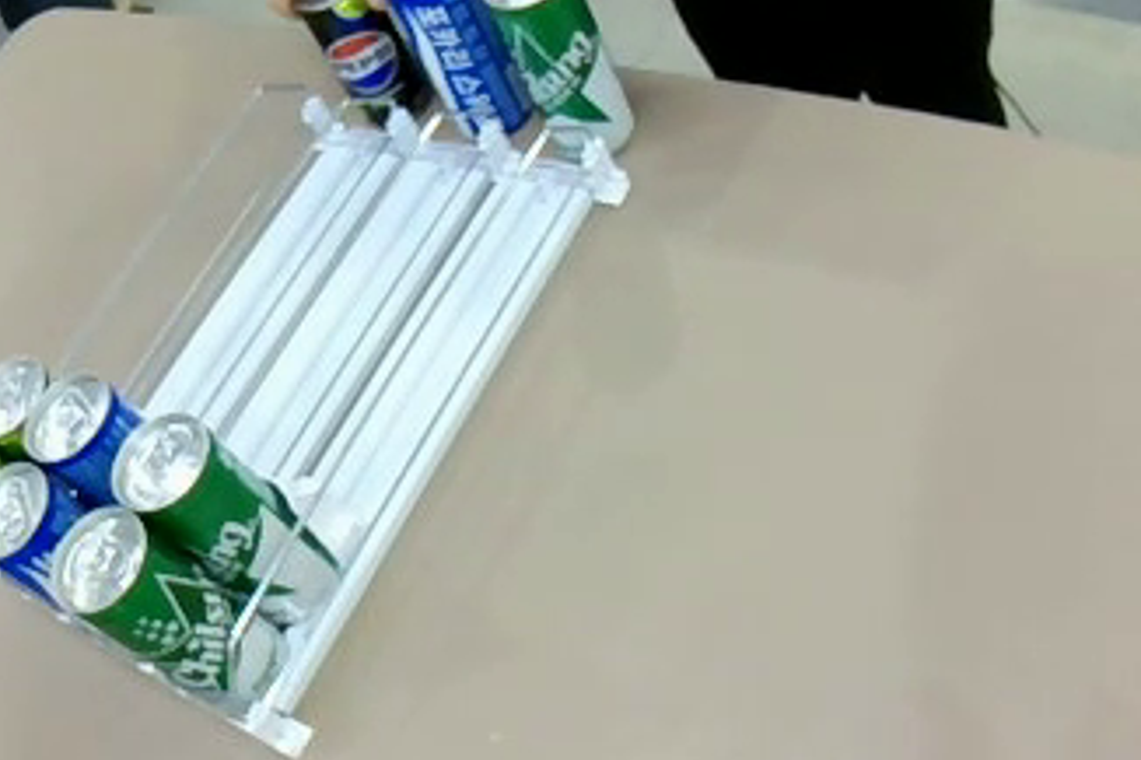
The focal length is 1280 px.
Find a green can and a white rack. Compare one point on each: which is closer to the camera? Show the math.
Green can: at (540, 5), depth: about 66.6 cm
White rack: at (355, 313), depth: about 76.3 cm
Compare the depths: 66.6 < 76.3
Closer: green can
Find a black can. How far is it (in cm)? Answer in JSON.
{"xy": [369, 57], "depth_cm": 79.7}
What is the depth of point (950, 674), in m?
0.526
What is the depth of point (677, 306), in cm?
68.2
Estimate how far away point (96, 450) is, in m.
0.592
